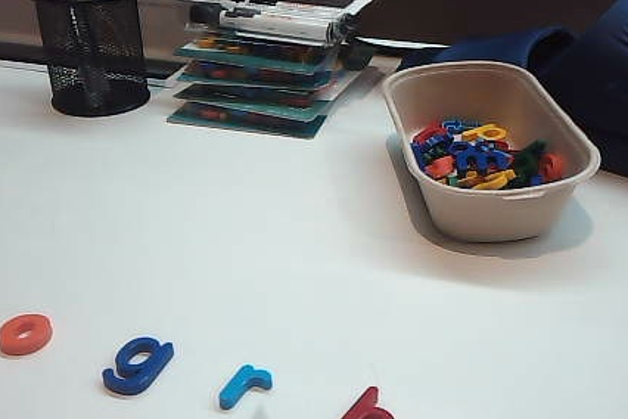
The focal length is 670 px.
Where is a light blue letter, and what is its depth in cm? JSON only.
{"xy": [245, 385], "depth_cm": 30.7}
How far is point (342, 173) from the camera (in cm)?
49.7
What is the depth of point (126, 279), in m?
0.379
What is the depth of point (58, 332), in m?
0.341
